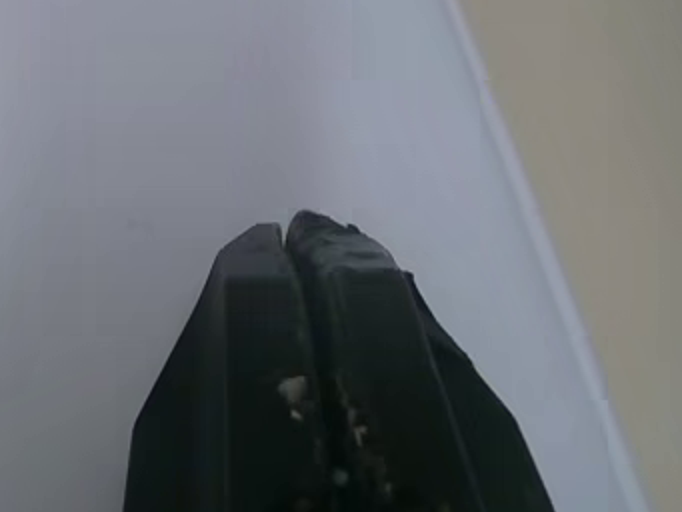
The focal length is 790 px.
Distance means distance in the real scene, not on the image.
I'm wondering how far the point at (357, 409) is from the point at (265, 403).
Answer:
0.3 inches
Tell me the distance between the point at (247, 77) and the point at (403, 379).
a) 18.9 inches
b) 5.4 inches
c) 2.9 inches
d) 10.1 inches
Answer:
c
Farther one, the point at (265, 403) or the point at (247, 77)?
a) the point at (265, 403)
b) the point at (247, 77)
Answer:
b
